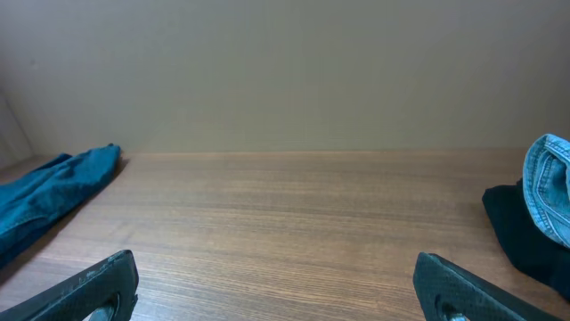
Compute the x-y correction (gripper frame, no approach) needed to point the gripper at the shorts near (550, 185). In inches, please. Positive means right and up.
[11.1, -3.1]
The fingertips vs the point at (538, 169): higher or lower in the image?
lower
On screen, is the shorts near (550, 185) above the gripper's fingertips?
yes
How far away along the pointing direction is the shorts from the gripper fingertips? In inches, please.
7.6
